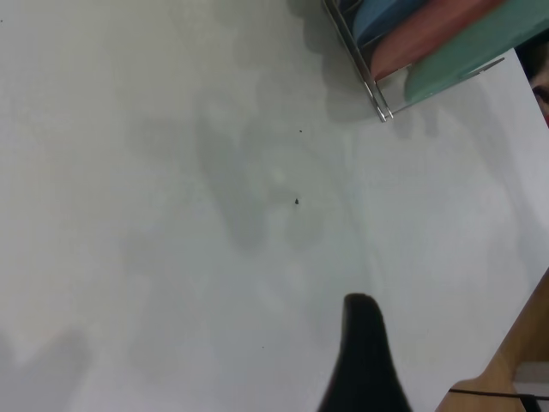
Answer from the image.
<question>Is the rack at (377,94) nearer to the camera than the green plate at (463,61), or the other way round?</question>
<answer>The green plate</answer>
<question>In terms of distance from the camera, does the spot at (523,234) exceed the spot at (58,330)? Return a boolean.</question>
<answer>True</answer>
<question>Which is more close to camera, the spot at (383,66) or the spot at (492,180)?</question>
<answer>The spot at (383,66)</answer>
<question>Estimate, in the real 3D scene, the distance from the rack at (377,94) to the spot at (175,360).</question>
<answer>About 13.0 inches</answer>
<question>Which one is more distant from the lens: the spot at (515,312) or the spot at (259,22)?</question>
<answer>The spot at (515,312)</answer>
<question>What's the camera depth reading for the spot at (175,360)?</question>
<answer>About 13.6 inches</answer>
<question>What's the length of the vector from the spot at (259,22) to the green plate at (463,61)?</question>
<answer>About 6.8 inches</answer>
